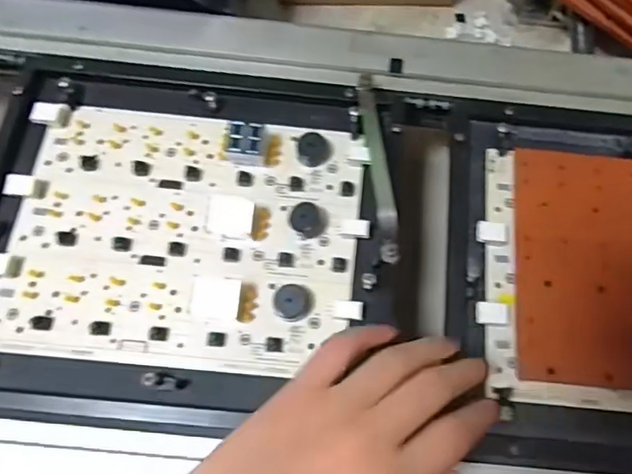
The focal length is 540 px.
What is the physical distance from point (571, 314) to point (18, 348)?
0.333 m

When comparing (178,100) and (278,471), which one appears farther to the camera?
(178,100)

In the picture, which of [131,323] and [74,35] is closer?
[131,323]

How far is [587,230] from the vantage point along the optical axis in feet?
1.095

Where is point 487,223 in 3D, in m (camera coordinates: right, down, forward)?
(0.113, -0.009, 0.344)

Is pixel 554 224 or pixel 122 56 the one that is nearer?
pixel 554 224

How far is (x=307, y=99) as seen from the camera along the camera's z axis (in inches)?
15.07

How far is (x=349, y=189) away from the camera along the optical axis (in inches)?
14.14

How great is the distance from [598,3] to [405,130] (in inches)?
9.47

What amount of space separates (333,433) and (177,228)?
0.604 feet

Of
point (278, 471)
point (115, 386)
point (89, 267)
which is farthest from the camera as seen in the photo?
point (89, 267)

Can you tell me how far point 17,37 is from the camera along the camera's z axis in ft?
1.319

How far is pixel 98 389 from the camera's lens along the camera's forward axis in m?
0.317

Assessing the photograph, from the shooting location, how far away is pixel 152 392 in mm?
315

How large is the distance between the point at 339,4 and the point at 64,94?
28.1 centimetres

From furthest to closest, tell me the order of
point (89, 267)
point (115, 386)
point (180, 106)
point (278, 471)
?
point (180, 106) > point (89, 267) > point (115, 386) > point (278, 471)

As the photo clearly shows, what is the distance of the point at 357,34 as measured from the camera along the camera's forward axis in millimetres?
387

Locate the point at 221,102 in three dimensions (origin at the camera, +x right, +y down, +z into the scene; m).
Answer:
(-0.067, -0.096, 0.386)

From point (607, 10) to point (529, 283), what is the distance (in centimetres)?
28.3

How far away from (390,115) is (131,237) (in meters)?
0.190

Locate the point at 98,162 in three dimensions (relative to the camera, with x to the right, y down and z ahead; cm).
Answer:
(-14.4, -5.0, 37.1)

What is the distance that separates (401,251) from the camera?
332mm

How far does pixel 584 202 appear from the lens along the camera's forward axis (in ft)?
1.117
